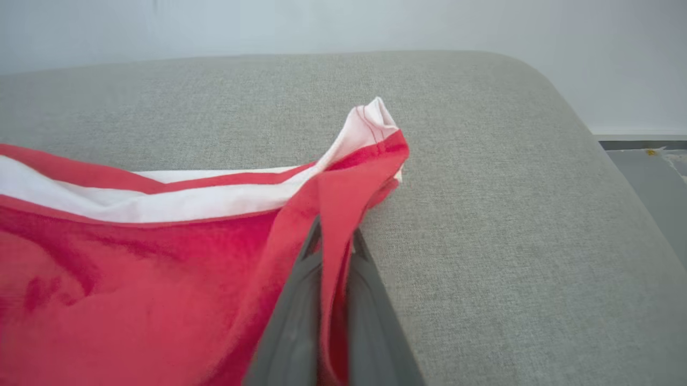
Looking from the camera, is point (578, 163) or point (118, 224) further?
point (578, 163)

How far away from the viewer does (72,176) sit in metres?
0.170

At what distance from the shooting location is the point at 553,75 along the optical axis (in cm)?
46.0

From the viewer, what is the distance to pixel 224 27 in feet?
1.220

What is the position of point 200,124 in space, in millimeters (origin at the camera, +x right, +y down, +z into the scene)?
(-116, -72, 207)

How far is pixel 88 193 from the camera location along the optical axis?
0.164 metres

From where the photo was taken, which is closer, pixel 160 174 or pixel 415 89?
pixel 160 174

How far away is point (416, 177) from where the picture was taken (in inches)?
7.34

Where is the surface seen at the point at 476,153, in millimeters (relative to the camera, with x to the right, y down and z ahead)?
(102, -48, 203)

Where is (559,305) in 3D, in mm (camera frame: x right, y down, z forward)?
(122, 52, 145)

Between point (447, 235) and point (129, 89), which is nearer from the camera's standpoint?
point (447, 235)

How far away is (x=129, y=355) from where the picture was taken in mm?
124

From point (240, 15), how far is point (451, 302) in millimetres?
447

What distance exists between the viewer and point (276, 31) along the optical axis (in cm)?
38.3

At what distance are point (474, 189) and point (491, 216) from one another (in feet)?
0.074

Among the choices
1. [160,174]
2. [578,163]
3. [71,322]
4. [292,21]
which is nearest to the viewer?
[71,322]

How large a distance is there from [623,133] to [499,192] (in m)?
0.678

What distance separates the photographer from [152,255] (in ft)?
0.490

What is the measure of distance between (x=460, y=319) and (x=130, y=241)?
7.62 inches

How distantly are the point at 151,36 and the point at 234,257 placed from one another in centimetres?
42.9

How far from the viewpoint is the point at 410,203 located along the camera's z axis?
0.575 feet

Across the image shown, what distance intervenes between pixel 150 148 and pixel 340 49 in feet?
1.099

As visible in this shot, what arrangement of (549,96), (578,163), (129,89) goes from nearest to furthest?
(578,163) < (129,89) < (549,96)
